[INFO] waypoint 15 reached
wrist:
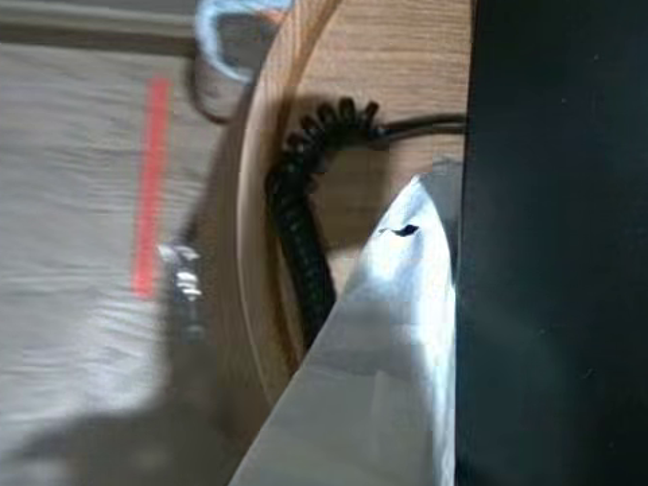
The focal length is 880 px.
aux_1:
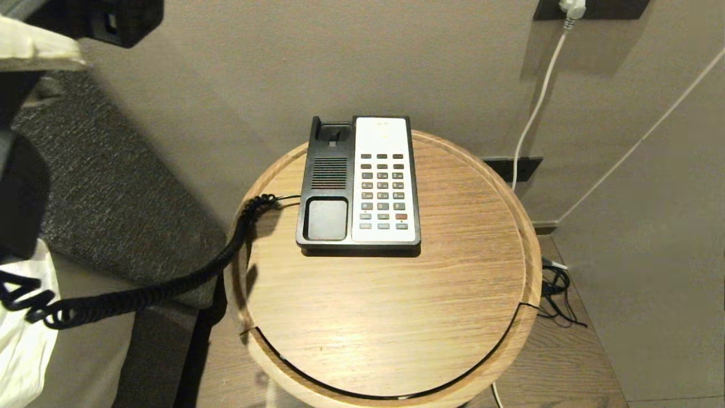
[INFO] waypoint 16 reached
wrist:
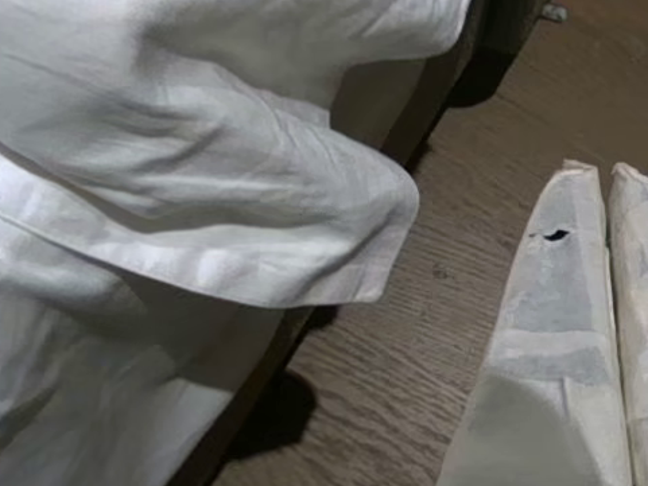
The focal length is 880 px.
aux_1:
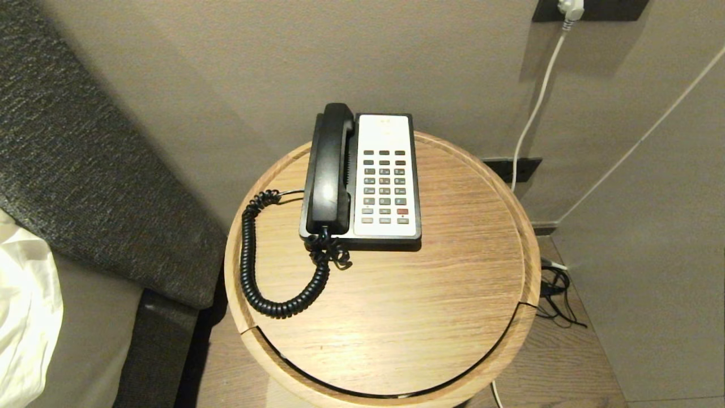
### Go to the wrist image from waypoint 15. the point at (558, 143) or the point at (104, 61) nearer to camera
the point at (558, 143)

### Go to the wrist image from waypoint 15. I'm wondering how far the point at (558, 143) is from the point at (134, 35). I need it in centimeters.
87.8 centimeters

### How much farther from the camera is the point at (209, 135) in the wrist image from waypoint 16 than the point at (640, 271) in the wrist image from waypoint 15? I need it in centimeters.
16.1 centimeters

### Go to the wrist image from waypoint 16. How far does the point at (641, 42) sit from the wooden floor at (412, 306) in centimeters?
38.5 centimeters

